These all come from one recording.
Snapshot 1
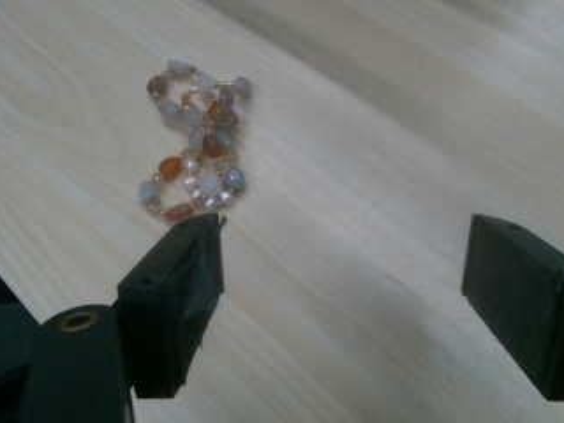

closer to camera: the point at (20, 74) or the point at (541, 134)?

The point at (541, 134), I think.

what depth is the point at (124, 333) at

Maybe 6.6 cm.

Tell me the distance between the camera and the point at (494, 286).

I'd say 8.2 cm.

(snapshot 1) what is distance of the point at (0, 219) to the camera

Estimated at 16.1 cm.

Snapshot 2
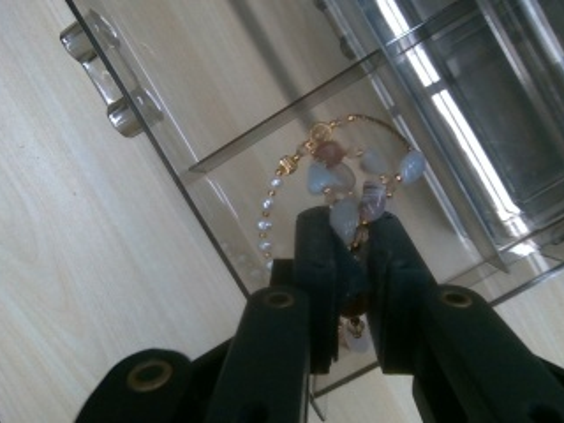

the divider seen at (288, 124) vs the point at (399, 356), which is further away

The divider seen at (288, 124), by depth.

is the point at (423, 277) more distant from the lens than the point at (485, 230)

Nope

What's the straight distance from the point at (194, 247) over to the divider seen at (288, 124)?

Approximately 7.8 cm.

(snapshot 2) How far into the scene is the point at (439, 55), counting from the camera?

It's about 18.2 cm away.

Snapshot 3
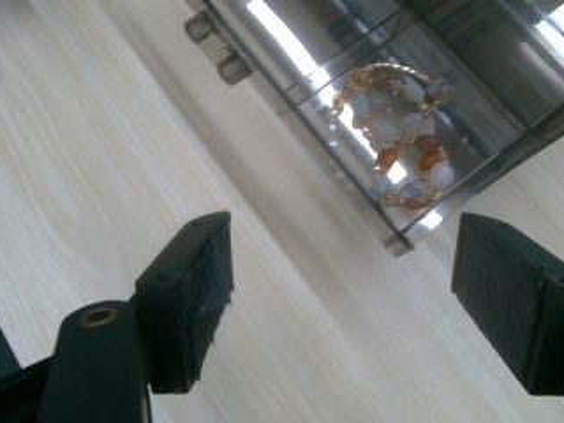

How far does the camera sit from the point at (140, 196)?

It's about 23.2 cm away.

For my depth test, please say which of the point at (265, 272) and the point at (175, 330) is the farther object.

The point at (265, 272) is further.

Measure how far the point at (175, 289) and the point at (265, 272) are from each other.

Roughly 15.2 cm.

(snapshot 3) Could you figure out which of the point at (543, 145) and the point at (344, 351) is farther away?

The point at (344, 351) is deeper.

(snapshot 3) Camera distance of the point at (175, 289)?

It's roughly 6.8 cm from the lens.

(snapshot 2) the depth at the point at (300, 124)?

Close to 19.1 cm.

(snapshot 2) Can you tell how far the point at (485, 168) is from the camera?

Depth: 18.5 cm.

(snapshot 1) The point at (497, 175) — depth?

Around 14.1 cm.

